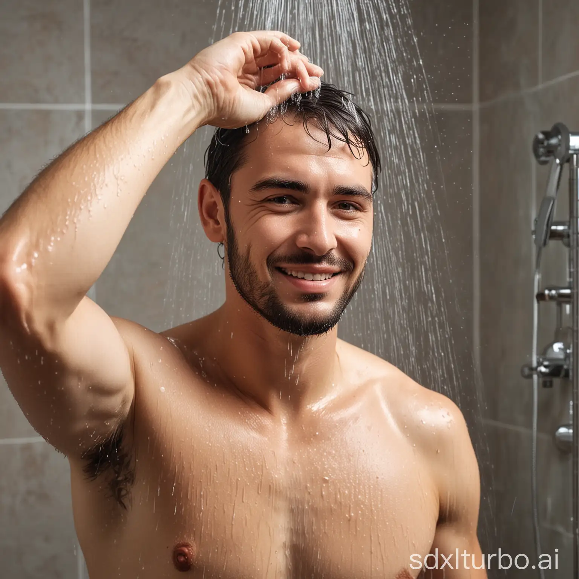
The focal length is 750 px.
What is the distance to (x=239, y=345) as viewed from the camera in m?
1.03

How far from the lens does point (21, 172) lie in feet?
5.48

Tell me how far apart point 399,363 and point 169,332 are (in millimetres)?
944

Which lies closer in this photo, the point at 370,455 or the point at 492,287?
the point at 370,455

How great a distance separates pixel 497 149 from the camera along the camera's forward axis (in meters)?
1.75

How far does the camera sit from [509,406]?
5.66ft

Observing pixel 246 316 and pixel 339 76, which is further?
pixel 339 76

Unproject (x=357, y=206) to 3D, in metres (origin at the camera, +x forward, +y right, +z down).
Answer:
(0.98, 0.09, -0.11)

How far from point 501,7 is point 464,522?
1192 millimetres

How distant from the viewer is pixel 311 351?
104cm

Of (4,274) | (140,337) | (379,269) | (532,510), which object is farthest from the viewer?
(379,269)

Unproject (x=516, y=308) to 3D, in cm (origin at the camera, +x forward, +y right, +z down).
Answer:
(170, 52, 4)

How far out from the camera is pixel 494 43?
174 cm

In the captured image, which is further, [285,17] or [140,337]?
[285,17]

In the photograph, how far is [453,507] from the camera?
1070 millimetres

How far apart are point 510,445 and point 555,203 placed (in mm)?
592

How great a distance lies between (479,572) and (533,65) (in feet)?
3.50

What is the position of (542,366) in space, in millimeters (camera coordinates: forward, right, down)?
(1509, 511, 157)

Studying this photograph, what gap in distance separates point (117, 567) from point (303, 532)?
0.24 m

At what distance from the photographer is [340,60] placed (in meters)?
1.81

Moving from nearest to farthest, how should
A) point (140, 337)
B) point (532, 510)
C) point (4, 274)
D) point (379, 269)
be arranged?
1. point (4, 274)
2. point (140, 337)
3. point (532, 510)
4. point (379, 269)

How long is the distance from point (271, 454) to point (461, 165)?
1.07 meters

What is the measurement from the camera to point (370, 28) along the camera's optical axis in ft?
6.17
